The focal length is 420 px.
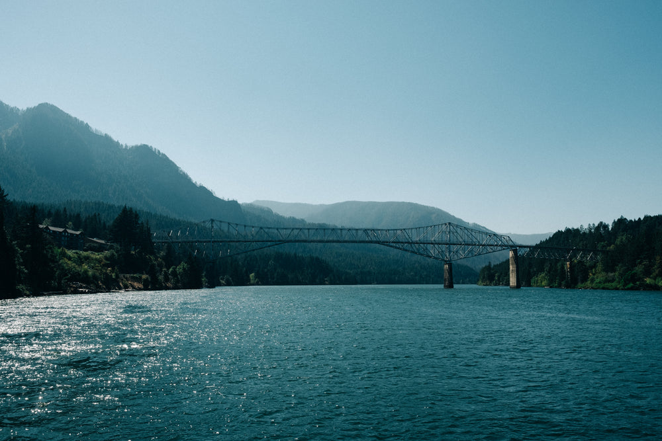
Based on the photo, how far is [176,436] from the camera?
14445 mm

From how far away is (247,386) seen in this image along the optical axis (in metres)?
20.6

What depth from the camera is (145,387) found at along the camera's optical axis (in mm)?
20438

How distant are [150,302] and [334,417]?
65072mm

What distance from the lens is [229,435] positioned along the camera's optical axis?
14531 mm

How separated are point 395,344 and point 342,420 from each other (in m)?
17.2

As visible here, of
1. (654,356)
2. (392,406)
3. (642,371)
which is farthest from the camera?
(654,356)

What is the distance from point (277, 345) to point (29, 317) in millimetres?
30994

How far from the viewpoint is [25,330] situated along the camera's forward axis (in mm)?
36031

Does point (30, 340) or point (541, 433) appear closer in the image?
point (541, 433)

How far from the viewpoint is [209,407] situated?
17.4m

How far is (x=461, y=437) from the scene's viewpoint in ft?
47.9

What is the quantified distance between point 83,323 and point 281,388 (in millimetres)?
31182

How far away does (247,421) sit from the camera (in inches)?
626

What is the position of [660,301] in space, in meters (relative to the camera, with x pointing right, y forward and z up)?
(62.03, 79.38, -15.34)

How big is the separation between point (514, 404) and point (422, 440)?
20.3 ft

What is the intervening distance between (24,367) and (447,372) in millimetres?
23724

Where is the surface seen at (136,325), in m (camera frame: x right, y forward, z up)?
(-19.65, 42.47, -10.61)

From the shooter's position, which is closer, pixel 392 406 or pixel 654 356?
pixel 392 406

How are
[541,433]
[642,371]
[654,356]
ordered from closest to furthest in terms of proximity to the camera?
[541,433]
[642,371]
[654,356]

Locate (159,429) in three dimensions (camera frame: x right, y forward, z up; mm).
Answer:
(-6110, 15047, -7469)

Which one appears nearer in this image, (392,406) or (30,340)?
(392,406)

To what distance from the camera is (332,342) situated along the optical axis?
3366cm
